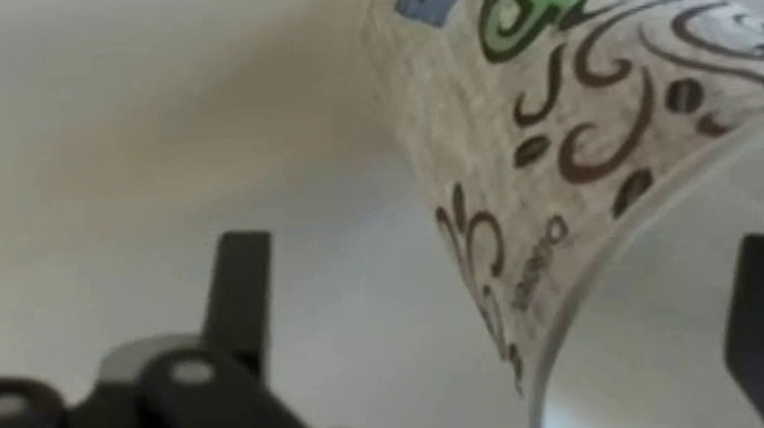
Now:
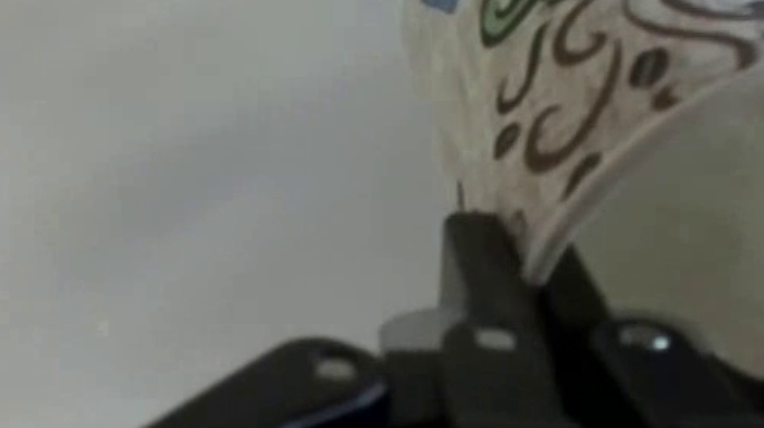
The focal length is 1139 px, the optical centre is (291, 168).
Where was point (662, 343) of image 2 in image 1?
on the gripper
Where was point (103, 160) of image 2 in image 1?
[111, 324]
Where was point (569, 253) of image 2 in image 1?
on the gripper
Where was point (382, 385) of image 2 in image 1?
on the gripper
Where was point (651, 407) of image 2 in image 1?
on the gripper
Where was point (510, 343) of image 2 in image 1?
on the gripper
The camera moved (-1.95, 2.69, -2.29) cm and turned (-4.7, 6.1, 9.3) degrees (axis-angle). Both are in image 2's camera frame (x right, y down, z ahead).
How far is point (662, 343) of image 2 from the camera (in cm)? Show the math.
Same point in image 1: it moves with the camera, so can't triangulate
Depth ≈ 12.7 cm
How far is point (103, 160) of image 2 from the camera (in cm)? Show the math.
Same point in image 1: (111, 324)
Lens distortion: small
With the camera's turn undone = (111, 324) rotated by (4.7, -6.1, -9.3) degrees = (7, 270)
Parallax in y = 270 - 160 = 110 px
Pixels from centre = 270 - 168 = 102 px
Depth = (focal length * move down - pixels from centre * move ahead) / parallax = (1139 * 2.69 - 102 * (-2.29)) / 110 = (3063.91 - (-233.58)) / 110 = 3297.49 / 110 = 30.0 cm
